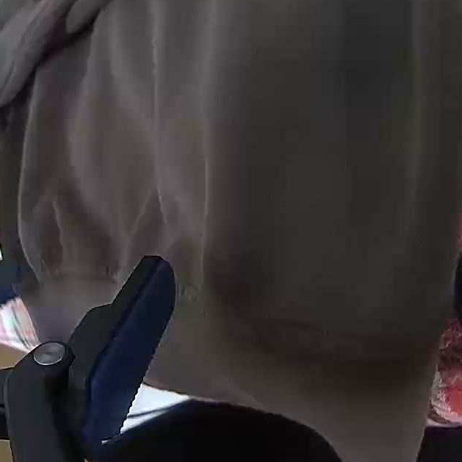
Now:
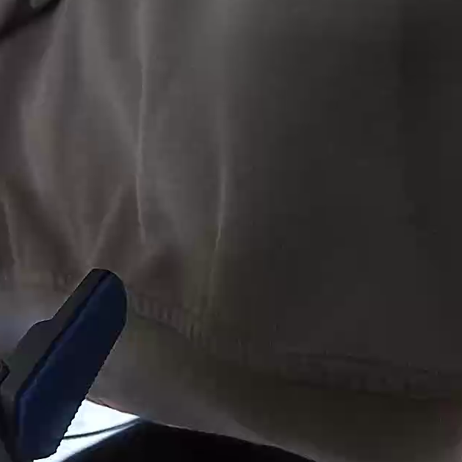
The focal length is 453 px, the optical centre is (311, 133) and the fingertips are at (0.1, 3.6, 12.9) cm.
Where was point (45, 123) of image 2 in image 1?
[86, 135]
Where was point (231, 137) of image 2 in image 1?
[225, 143]
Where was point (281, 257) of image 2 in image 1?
[260, 238]
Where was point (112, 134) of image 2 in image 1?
[140, 143]
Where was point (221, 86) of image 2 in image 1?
[215, 94]
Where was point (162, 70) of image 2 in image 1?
[168, 88]
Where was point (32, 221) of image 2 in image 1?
[78, 221]
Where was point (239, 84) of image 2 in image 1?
[227, 93]
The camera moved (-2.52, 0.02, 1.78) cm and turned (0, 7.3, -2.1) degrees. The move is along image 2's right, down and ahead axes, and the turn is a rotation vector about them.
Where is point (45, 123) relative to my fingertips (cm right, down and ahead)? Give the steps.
Match in image 1: (86, 135)
Lens distortion: too large to triangulate
Depth by eye ≈ 17.9 cm
Right of the camera ≈ -12.0 cm
Down from the camera ≈ -0.4 cm
Offset = (right, down, depth) − fingertips = (-12.0, -0.4, 17.9) − (0.1, 3.6, 12.9) = (-12.1, -4.0, 5.0) cm
Between the fingers? no
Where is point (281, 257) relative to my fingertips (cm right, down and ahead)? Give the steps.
Match in image 1: (260, 238)
Lens distortion: small
Without the rotation = (260, 238) rotated by (0, -7.3, 2.1) degrees = (196, 237)
Shift in x = 196 − 281 = -85 px
Pixels from centre = 196 − 311 = -115 px
Depth = (focal length × move right − pixels from centre × move ahead) / shift = (453 × (-2.52) − (-115) × 1.78) / (-85) = (-1141.56 − (-204.7)) / (-85) = -936.86 / (-85) = 11.0 cm
Right of the camera = (x − centre x) × depth / focal length = (281 − 311) × 11.0 / 453 = -0.7 cm
Down from the camera = (y − centre y) × depth / focal length = (257 − 133) × 11.0 / 453 = 3.0 cm
Offset = (right, down, depth) − fingertips = (-0.7, 3.0, 11.0) − (0.1, 3.6, 12.9) = (-0.8, -0.6, -1.9) cm
Between the fingers? maybe
